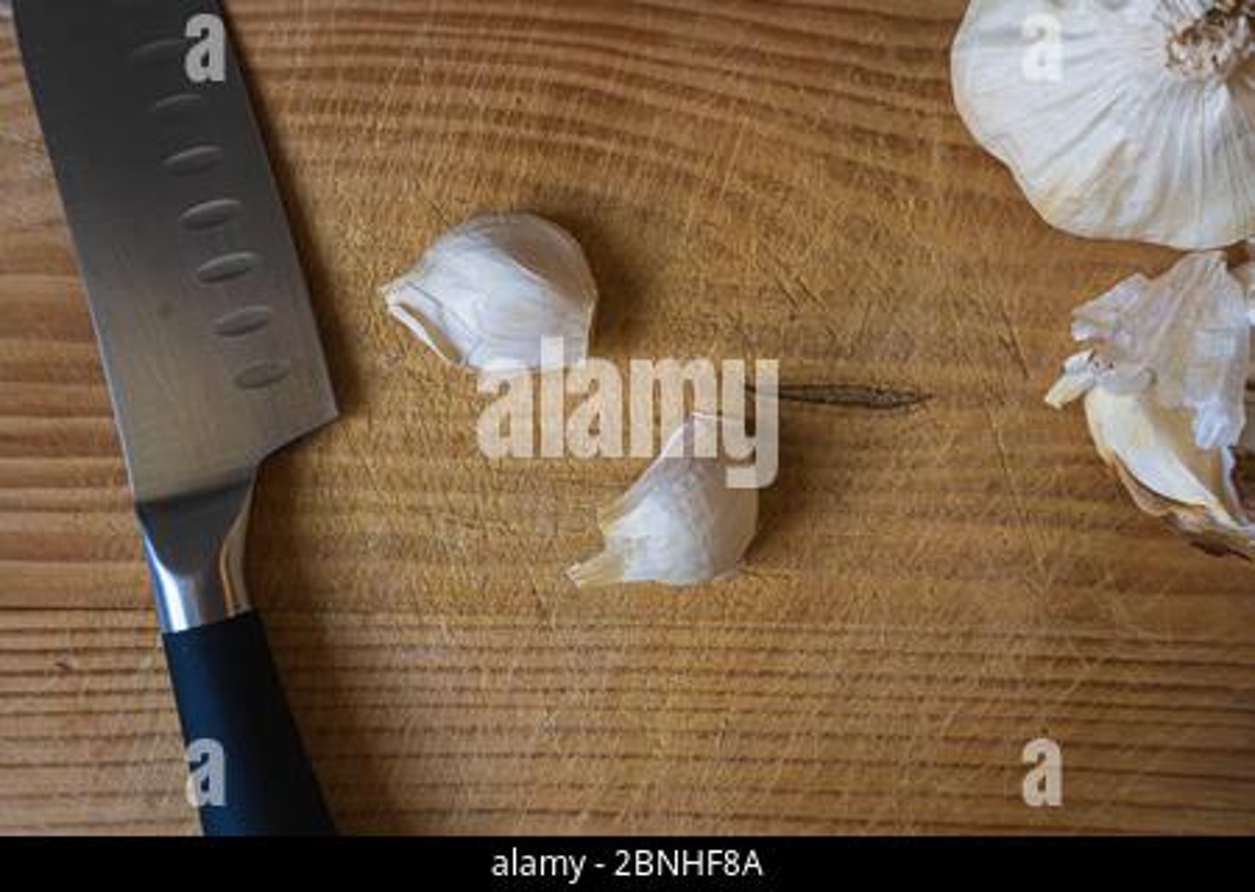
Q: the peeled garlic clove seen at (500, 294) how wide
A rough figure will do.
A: I'd estimate 23 millimeters.
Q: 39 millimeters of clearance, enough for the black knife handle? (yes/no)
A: yes
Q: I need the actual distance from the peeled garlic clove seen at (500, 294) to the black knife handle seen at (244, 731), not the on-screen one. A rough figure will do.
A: About 74 millimeters.
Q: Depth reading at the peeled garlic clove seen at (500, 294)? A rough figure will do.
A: Roughly 314 millimeters from the viewpoint.
